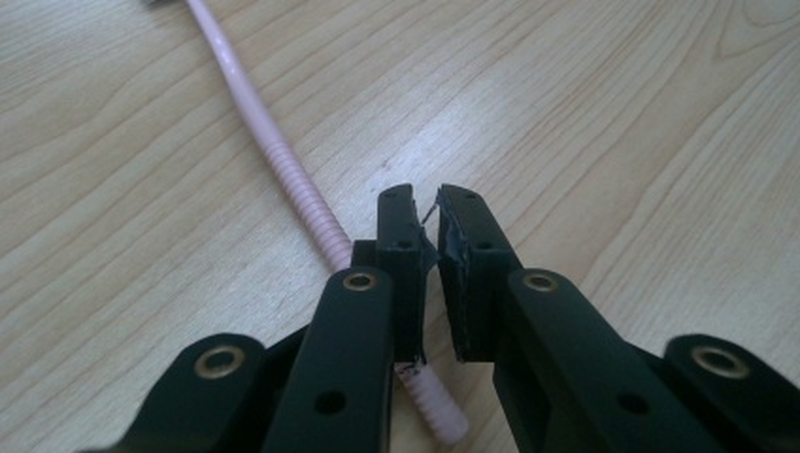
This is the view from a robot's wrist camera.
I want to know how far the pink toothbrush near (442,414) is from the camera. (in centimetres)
9.8 cm.
